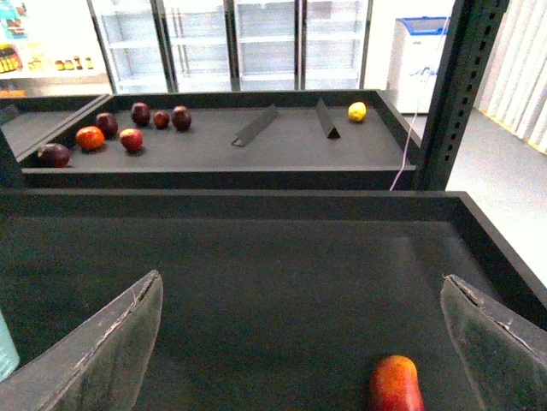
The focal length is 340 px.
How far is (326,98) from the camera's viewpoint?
1.436 m

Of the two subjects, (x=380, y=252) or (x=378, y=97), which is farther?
(x=378, y=97)

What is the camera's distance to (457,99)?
24.65 inches

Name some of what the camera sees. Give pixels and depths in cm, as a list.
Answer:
- apple [397,384]: 42.2 cm

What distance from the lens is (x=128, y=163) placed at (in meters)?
1.059

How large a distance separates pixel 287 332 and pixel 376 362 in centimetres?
14.1

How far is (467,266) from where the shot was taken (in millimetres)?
655

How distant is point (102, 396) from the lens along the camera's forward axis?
70mm

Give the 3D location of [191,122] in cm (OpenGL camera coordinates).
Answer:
(-31.4, 32.8, -128.8)

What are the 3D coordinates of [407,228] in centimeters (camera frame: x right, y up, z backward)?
(29.8, -4.1, -75.9)

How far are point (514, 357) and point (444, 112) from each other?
0.696 m

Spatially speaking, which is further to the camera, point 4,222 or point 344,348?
point 4,222

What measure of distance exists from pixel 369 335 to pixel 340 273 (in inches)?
5.52

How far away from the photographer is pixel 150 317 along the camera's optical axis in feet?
0.293

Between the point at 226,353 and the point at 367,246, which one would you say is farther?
the point at 367,246

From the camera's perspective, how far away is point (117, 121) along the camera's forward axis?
137.2 cm

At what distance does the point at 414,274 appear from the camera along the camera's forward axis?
0.644 m

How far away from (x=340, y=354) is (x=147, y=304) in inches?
19.13
